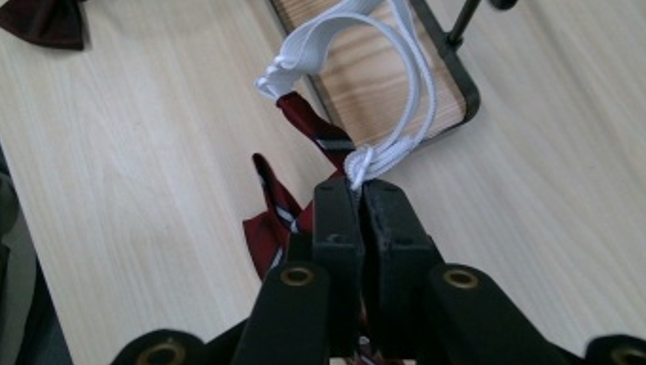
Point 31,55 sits 0.311 m from the camera.
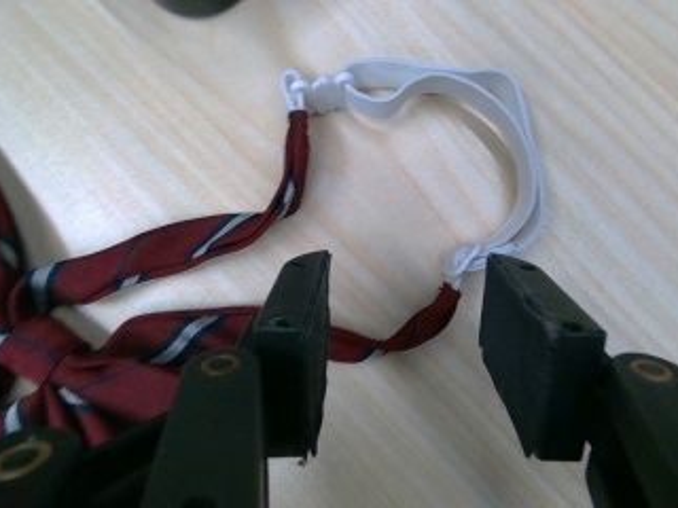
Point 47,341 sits 0.127 m from the camera.
